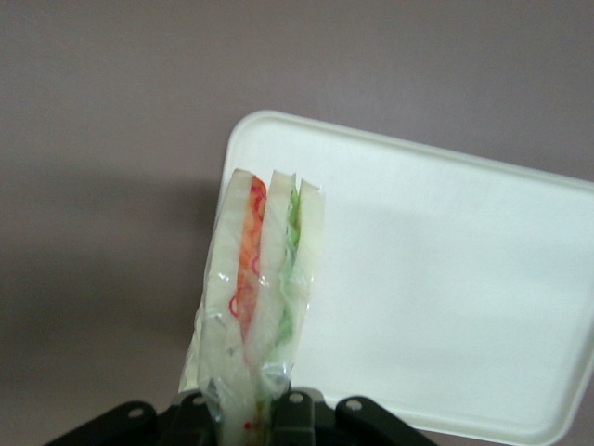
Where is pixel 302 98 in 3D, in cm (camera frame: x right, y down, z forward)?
(0.2, -11.3, 31.2)

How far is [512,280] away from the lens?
343mm

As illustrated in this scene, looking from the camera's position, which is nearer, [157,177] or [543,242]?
[157,177]

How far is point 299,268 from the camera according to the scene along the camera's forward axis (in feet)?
0.475

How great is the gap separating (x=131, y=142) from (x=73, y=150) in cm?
5.1

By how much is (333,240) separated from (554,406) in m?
0.288

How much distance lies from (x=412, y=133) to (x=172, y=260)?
246 millimetres

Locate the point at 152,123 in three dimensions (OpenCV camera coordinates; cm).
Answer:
(-12.8, -9.1, 31.1)

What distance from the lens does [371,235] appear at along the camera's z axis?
12.98 inches

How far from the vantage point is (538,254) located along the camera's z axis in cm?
34.0

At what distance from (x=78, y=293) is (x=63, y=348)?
5.8 centimetres

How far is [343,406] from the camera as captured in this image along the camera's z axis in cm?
10.8

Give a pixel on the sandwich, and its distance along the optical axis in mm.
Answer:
(258,279), 139 mm

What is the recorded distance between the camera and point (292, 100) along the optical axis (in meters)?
0.312

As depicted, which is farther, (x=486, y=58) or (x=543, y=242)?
(x=543, y=242)

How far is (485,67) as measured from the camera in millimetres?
314

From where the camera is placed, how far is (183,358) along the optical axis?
1.129ft

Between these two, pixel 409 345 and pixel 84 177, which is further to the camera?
pixel 409 345
